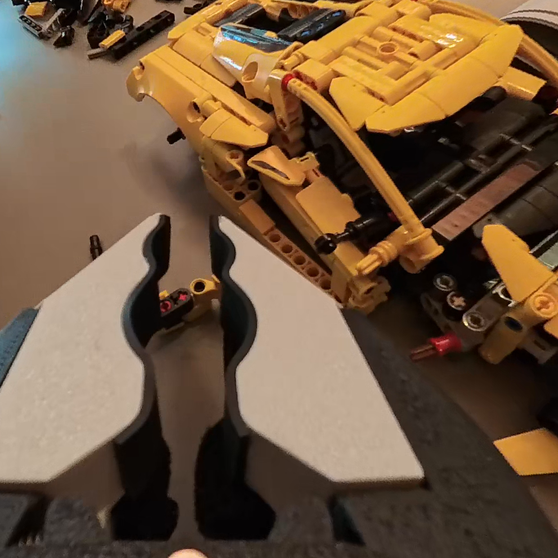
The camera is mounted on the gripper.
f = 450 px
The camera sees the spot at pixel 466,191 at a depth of 16.7 cm.
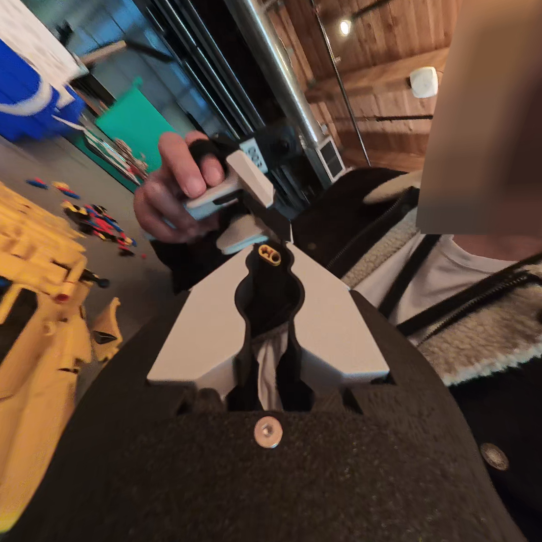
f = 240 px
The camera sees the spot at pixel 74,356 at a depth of 12.4 cm.
